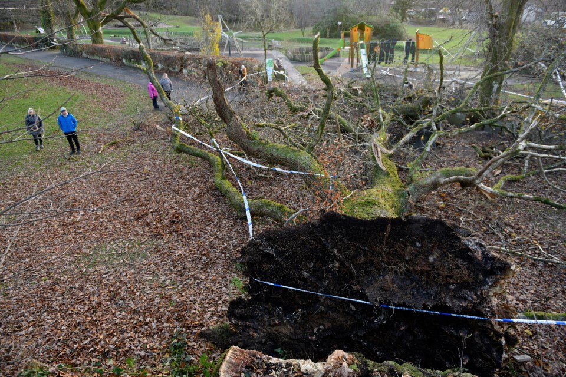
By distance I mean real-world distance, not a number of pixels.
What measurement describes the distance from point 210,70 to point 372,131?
5.02m

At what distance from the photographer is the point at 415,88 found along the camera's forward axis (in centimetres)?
1166

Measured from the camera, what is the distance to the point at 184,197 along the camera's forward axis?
8102 millimetres

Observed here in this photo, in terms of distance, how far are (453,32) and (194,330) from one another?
35.2 metres

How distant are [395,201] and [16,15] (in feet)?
80.2

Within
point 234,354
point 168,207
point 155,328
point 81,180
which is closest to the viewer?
point 234,354

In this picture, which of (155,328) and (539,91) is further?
(539,91)

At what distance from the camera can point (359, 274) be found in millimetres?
3760

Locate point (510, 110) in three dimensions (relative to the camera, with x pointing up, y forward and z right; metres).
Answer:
(1.93, 8.66, 5.61)

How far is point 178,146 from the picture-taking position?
991 cm

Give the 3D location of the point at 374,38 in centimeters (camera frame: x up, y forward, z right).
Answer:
(1180, 2759, 721)

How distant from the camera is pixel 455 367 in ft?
10.7

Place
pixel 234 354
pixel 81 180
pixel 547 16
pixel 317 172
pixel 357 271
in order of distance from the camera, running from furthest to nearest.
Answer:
pixel 547 16, pixel 81 180, pixel 317 172, pixel 357 271, pixel 234 354

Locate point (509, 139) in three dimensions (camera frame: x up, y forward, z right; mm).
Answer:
(1390, 9906, 6382)

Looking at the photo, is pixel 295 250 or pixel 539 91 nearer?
pixel 295 250

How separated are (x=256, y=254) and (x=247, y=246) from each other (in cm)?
20

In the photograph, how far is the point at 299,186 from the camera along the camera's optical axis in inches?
307

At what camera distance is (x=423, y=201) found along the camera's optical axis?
7.22m

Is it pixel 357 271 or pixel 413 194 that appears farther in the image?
pixel 413 194

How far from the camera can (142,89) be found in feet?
58.7

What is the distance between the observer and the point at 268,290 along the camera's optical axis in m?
4.12

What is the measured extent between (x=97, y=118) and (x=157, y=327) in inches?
461

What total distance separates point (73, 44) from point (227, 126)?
23659mm
